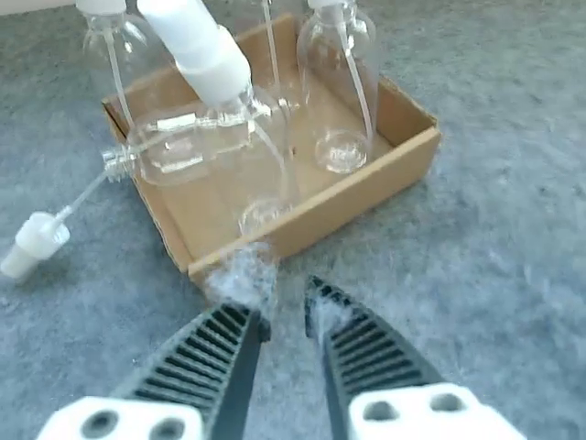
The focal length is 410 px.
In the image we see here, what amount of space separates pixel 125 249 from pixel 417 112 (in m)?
0.191

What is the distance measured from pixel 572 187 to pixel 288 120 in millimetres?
178

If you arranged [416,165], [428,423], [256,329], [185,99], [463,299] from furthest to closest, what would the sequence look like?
[185,99]
[416,165]
[463,299]
[256,329]
[428,423]

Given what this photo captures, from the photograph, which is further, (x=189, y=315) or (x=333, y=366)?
(x=189, y=315)

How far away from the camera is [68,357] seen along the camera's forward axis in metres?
0.223

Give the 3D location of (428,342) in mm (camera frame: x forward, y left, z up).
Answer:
(201, -66, -60)

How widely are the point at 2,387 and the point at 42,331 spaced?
1.31 inches

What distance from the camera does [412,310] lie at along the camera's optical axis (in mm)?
210

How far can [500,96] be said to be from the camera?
0.905 ft

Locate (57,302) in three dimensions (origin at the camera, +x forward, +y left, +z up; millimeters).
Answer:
(242, 137, -49)

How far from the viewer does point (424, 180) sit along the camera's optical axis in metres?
0.250

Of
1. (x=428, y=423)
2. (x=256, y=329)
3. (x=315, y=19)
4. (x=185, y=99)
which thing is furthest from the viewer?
(x=185, y=99)

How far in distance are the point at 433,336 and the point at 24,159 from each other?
307mm

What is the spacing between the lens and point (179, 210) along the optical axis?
0.860ft

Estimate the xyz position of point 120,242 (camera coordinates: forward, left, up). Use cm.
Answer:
(25.8, 10.7, -1.5)

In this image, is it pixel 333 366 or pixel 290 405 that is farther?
pixel 290 405

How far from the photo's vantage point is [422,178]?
25.1 centimetres

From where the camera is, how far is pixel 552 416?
0.583ft

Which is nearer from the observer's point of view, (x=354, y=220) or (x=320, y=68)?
(x=320, y=68)

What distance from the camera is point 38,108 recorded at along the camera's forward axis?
0.339m

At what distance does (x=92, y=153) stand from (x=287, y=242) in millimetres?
181

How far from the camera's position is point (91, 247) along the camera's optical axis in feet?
0.849

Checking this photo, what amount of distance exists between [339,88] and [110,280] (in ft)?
0.559
